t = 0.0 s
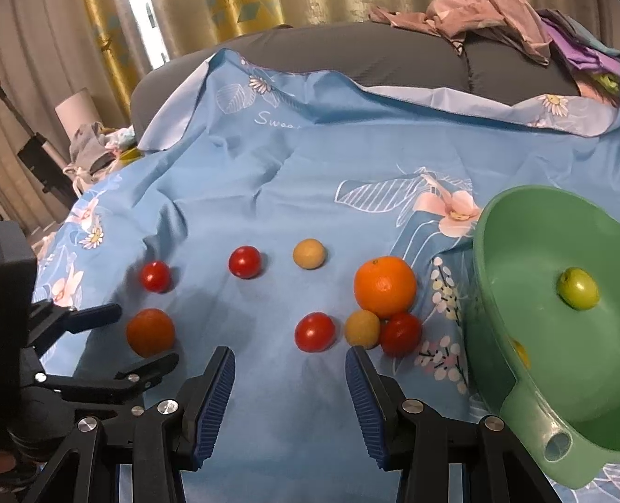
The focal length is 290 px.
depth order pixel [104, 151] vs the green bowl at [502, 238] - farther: pixel [104, 151]
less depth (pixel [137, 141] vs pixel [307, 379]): pixel [307, 379]
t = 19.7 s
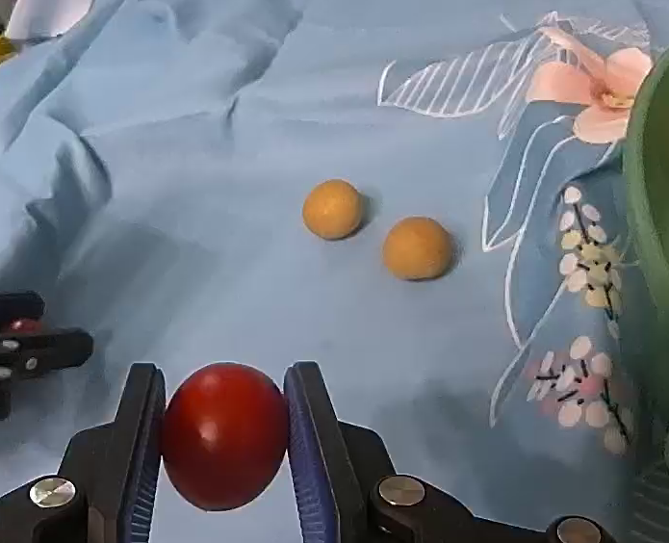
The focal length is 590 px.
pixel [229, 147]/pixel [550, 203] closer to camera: pixel [550, 203]
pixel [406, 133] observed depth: 28.8 cm
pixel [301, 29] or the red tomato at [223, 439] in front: the red tomato at [223, 439]
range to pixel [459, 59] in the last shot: 28.0 cm
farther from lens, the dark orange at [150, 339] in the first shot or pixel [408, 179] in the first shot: pixel [408, 179] in the first shot
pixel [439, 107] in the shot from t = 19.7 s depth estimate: 28.5 cm
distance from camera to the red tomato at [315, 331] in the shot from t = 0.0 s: 18.0 cm
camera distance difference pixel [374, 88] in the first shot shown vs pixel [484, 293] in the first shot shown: 32.3 cm
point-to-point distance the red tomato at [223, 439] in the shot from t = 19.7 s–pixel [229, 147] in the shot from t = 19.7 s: 23.9 cm
